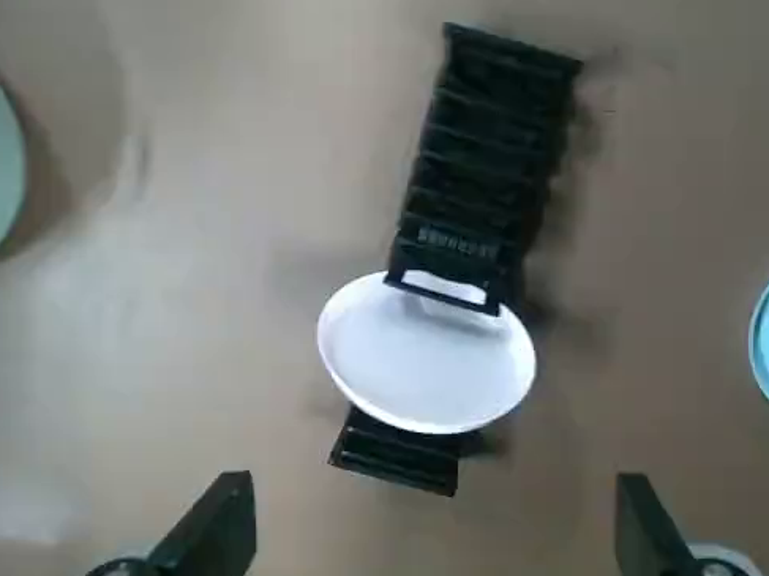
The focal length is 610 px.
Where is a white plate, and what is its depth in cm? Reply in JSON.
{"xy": [427, 365], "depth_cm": 52.1}
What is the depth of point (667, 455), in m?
0.63
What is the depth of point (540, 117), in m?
0.55
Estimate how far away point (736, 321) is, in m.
0.60
